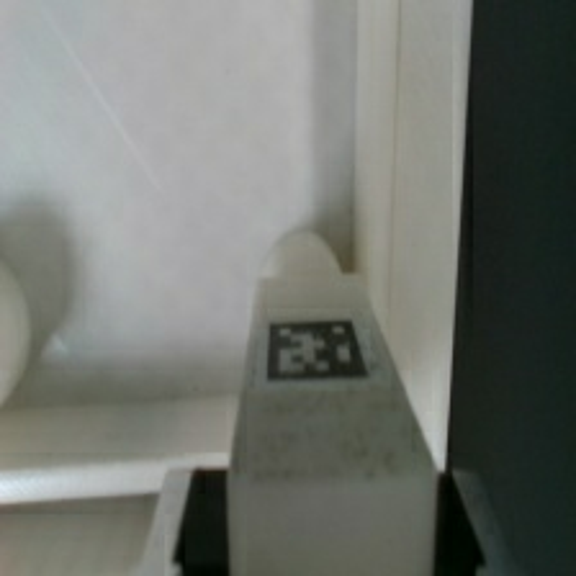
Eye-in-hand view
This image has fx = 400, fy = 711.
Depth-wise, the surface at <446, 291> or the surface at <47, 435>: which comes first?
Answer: surface at <446, 291>
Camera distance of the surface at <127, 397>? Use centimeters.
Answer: 15.2
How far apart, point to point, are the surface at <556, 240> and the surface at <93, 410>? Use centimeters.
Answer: 17.8
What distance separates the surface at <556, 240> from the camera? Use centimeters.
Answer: 15.5
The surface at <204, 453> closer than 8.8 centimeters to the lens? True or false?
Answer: False.
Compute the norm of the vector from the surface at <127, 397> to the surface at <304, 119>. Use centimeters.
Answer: 8.7
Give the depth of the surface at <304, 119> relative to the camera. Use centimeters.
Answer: 14.0
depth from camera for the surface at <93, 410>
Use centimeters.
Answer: 15.1
